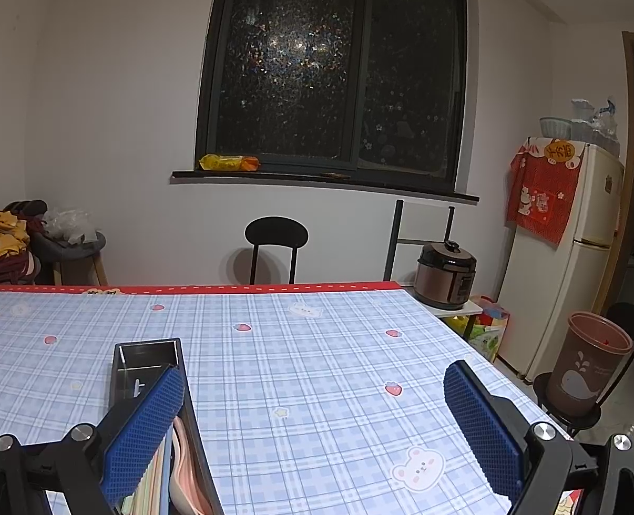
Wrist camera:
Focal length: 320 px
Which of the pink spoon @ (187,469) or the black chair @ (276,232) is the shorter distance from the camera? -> pink spoon
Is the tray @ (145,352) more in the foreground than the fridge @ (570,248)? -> yes
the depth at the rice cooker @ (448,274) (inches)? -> 51.9
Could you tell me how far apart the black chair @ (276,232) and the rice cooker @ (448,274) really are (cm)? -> 74.4
